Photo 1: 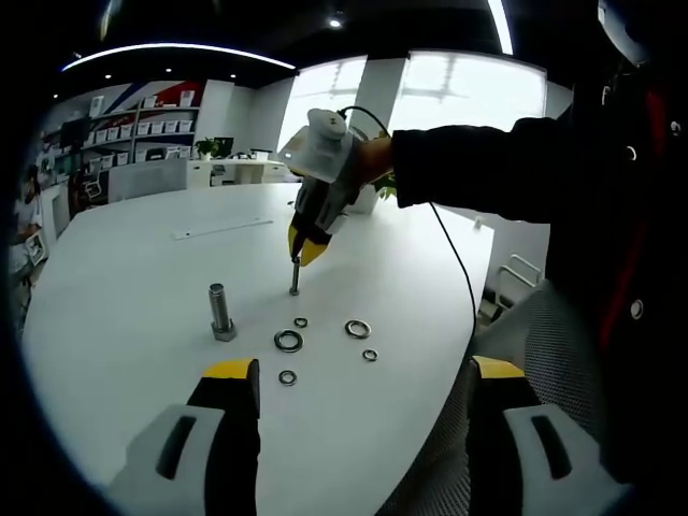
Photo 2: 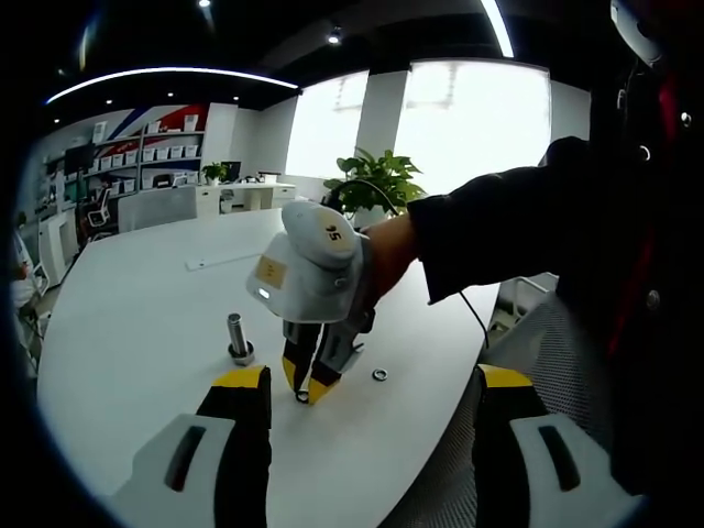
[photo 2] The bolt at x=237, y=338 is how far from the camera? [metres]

0.233 m

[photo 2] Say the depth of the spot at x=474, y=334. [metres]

0.387 m

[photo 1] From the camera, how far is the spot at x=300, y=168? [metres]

0.210 m

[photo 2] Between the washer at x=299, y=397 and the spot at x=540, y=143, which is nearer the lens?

the washer at x=299, y=397

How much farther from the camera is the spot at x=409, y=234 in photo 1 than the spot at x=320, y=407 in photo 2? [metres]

0.585 m

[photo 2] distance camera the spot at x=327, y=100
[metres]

3.015 m

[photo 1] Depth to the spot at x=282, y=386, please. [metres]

0.192 m

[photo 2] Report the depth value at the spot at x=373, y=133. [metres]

2.618 m

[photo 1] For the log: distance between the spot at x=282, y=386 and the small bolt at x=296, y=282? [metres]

0.166 m

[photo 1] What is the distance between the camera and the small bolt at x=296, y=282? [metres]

0.328 m

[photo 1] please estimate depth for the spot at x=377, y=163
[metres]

0.254 m

